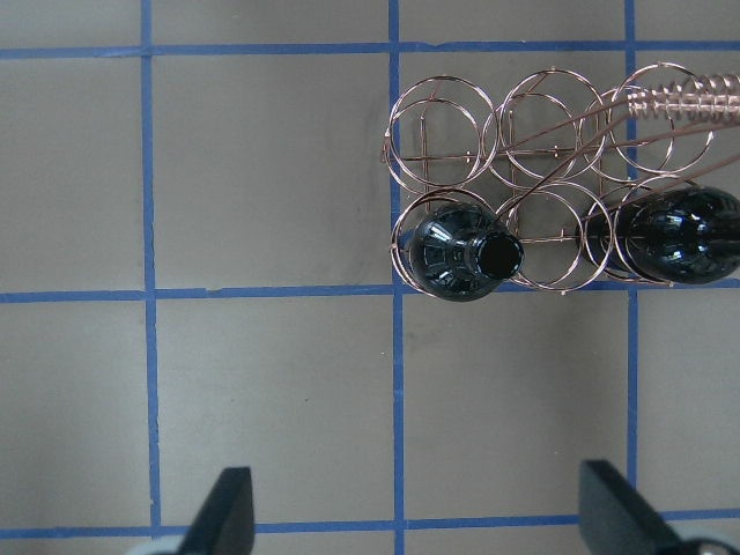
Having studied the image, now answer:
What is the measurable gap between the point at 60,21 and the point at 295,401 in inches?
17.30

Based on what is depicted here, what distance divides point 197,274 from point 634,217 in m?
0.397

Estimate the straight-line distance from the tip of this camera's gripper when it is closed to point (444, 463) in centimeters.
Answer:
40.8

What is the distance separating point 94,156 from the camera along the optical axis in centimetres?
52.4

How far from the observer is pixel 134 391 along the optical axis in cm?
53.2

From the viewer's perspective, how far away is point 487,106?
53.3 cm

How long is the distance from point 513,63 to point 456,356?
0.982 feet

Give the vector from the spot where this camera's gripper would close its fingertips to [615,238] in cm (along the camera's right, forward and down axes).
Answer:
(17.9, 26.5, -8.8)

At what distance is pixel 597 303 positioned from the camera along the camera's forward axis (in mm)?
540

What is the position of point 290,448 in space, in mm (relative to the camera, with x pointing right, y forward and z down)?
(-87, 538, 175)

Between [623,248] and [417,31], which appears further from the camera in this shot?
[417,31]

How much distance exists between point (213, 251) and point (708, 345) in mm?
510

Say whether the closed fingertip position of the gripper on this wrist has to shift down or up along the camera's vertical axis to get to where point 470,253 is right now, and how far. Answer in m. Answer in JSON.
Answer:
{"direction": "up", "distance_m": 0.071}

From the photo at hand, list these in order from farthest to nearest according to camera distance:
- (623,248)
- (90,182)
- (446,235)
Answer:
(90,182) → (623,248) → (446,235)

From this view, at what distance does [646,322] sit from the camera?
542mm

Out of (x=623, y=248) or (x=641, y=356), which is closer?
(x=623, y=248)

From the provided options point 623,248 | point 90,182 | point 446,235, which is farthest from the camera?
point 90,182

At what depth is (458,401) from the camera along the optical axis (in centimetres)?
54.0

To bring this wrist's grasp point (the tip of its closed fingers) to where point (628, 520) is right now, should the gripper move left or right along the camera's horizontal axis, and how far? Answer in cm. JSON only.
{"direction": "right", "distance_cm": 4.4}

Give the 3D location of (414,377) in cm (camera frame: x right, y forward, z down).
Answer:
(3.8, 53.8, 10.4)

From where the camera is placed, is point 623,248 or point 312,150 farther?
point 312,150

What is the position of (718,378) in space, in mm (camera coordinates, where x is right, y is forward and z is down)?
(350, 545, 107)

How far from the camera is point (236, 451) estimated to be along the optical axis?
1.760 ft

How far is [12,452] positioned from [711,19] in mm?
827

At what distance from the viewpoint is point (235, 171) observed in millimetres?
528

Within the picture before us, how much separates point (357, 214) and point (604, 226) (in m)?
0.227

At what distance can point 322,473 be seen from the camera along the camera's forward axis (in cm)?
53.9
